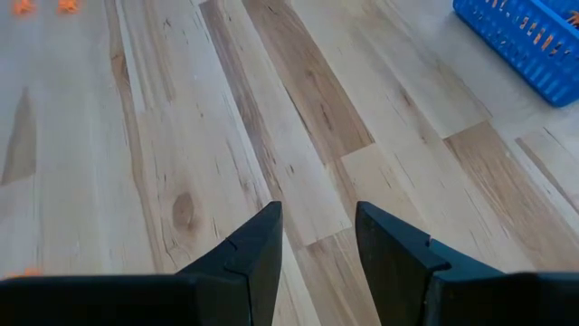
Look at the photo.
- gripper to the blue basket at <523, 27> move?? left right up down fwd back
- To get to the blue basket at <523, 27>: 0.150 metres right, 0.072 metres up and 0.130 metres forward.
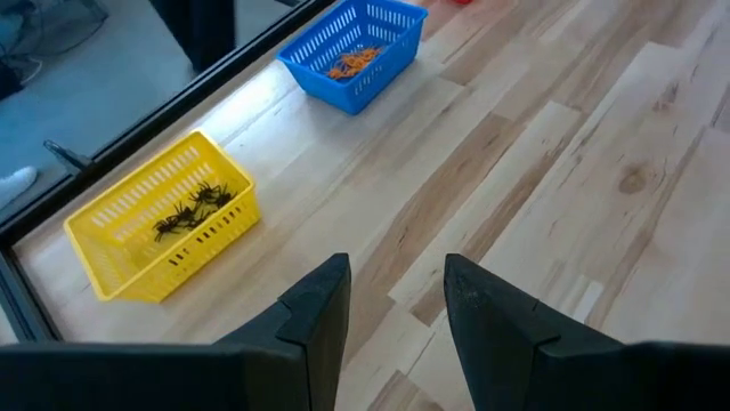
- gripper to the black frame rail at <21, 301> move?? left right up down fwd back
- To get to the black frame rail at <21, 301>: 0.339 metres left, 0.146 metres down and 0.198 metres forward.
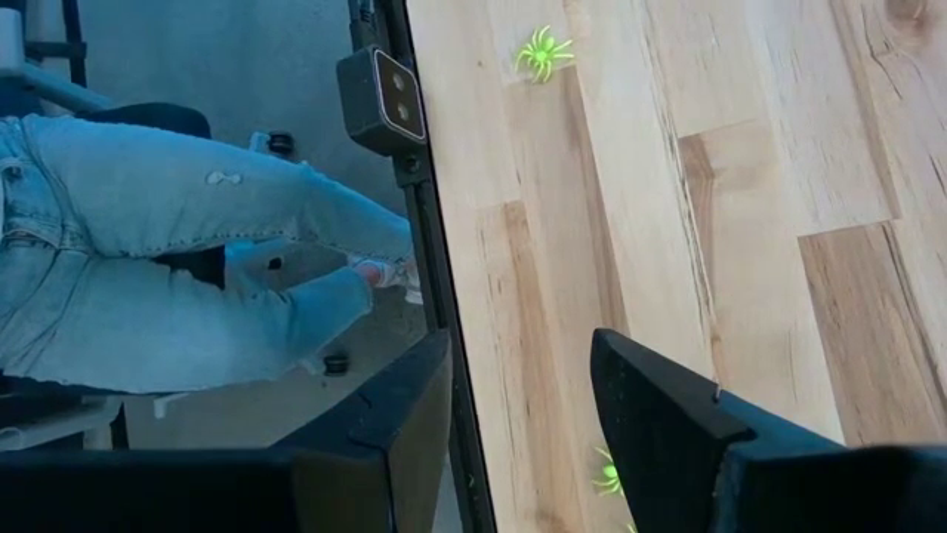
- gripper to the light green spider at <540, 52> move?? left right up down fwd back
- To get to the light green spider at <540, 52>: 0.023 metres right, 0.074 metres up and 0.210 metres forward.
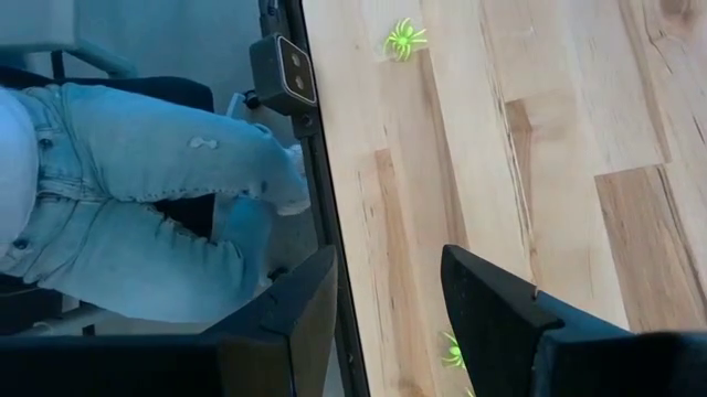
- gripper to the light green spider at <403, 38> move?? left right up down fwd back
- To get to the light green spider at <403, 38>: 0.023 metres right, 0.074 metres up and 0.209 metres forward.
